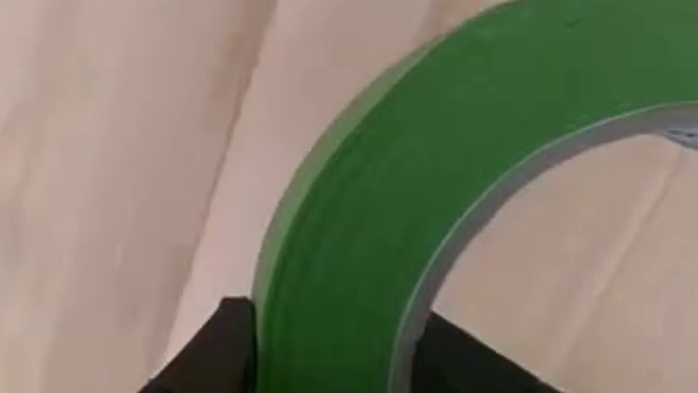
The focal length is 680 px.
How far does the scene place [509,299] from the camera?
9.53 inches

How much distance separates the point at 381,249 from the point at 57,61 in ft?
0.566

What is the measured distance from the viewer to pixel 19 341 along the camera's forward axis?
25.1cm

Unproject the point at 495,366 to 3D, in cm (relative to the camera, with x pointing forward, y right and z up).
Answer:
(8.1, 1.7, -2.0)

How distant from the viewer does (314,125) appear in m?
0.222

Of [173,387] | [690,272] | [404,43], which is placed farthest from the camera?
[690,272]

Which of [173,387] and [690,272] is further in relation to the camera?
[690,272]

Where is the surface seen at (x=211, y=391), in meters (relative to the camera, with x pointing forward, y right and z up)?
(0.072, -0.015, -0.021)

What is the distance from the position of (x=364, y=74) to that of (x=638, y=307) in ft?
0.403

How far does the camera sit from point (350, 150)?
0.082 meters

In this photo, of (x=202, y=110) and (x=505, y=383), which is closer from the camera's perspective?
(x=505, y=383)

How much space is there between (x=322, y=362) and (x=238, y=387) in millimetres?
12

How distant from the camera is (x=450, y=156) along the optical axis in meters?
0.084

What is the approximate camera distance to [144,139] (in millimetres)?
224

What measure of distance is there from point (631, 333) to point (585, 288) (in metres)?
0.024

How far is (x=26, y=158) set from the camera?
22.6 cm

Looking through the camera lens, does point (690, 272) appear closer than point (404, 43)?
No

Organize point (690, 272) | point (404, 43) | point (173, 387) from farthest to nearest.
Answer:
point (690, 272), point (404, 43), point (173, 387)

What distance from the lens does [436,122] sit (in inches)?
3.30

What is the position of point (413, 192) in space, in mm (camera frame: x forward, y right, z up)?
(83, 7, 0)

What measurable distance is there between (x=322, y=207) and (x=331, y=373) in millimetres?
20

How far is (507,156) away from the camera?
8.6 cm
